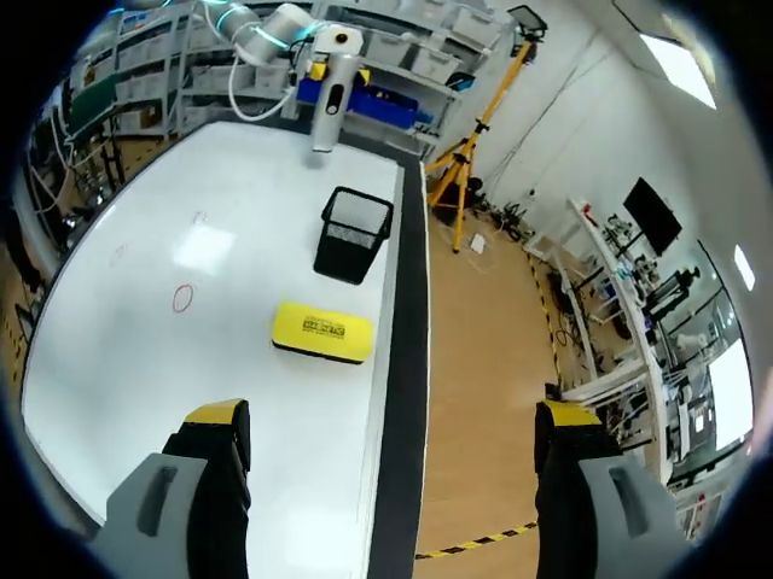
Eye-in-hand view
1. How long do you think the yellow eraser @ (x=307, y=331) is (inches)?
4.3
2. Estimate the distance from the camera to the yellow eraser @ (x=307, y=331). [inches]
10.2
